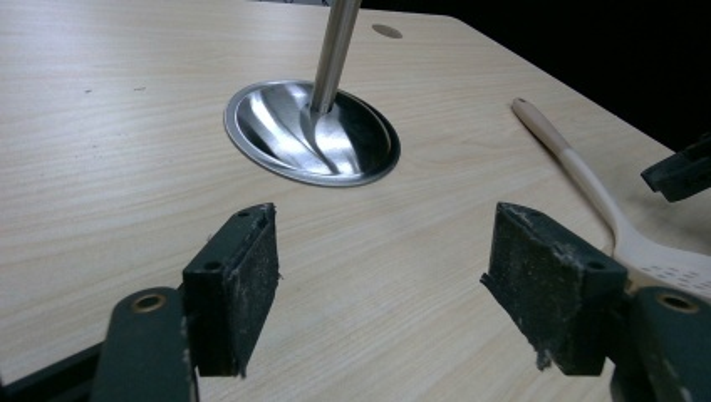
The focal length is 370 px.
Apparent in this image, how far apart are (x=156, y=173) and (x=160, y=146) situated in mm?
26

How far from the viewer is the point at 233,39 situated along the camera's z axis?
37.9 cm

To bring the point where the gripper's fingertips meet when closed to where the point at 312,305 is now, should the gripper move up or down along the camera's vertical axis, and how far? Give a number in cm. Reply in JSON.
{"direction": "down", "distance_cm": 4.6}

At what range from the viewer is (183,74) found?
30.6 centimetres

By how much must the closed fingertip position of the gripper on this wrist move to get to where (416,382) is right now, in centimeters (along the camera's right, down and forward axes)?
(1.9, 7.9, 5.9)

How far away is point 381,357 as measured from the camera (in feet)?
0.580

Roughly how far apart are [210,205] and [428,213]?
0.148 meters

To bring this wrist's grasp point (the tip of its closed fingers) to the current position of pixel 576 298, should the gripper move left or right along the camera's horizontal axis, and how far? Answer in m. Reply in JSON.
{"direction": "right", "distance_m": 0.032}

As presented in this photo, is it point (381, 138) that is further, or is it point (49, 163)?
point (381, 138)

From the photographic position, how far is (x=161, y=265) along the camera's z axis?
0.178m

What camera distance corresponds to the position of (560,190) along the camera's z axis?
0.346 meters

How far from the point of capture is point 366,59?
1.445 feet

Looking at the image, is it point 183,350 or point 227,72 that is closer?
point 183,350

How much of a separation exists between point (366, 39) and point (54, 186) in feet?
1.331

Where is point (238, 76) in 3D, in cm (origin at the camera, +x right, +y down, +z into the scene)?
(-10.6, -11.3, 32.9)

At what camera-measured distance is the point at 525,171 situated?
35.3cm

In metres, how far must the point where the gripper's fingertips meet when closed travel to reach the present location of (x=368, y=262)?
0.107

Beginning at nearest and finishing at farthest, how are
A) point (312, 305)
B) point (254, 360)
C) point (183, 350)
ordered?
1. point (183, 350)
2. point (254, 360)
3. point (312, 305)

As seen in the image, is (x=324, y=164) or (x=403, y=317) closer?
(x=403, y=317)

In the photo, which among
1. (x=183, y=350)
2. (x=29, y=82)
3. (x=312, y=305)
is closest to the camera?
(x=183, y=350)

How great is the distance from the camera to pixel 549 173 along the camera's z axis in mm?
365

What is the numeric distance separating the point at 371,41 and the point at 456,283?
1.255 ft

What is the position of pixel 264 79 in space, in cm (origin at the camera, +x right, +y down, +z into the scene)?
(-8.5, -11.3, 33.7)

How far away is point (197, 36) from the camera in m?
0.361

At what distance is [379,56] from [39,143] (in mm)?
363

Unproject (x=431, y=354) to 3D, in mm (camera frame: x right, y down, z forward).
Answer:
(39, 78, 185)

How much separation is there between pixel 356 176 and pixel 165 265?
0.138 meters
